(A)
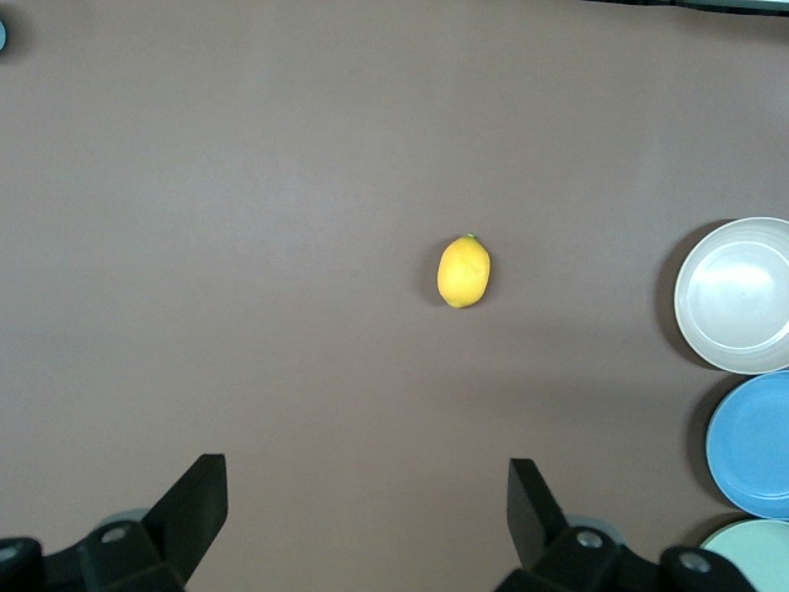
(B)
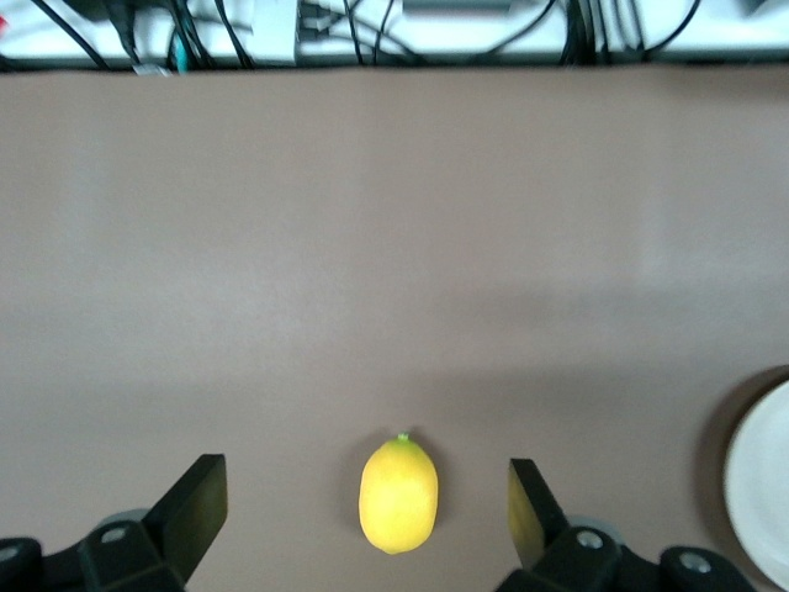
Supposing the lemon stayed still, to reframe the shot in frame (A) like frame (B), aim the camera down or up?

up

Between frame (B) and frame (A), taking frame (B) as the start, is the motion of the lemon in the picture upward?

yes

